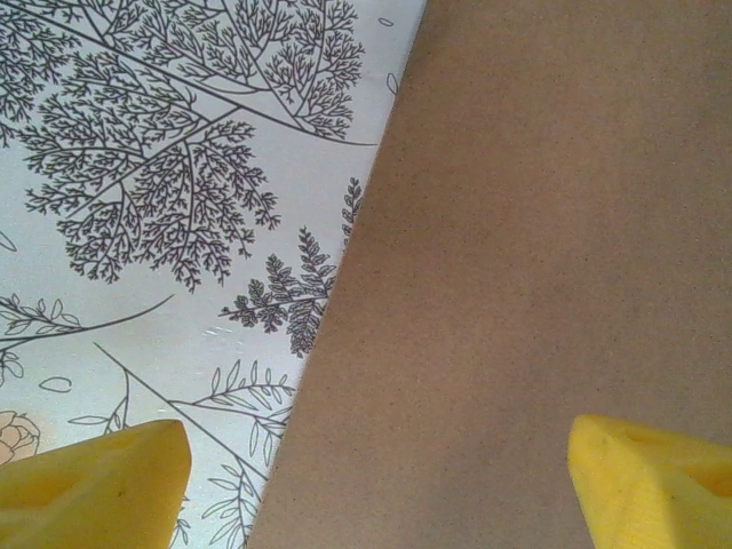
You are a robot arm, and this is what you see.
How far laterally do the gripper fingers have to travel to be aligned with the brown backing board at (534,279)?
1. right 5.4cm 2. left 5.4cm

1

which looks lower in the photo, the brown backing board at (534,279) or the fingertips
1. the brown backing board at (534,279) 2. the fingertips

2

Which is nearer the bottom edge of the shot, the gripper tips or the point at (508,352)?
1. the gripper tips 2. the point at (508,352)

1

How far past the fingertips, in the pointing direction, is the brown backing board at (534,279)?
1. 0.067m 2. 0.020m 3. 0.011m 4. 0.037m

1

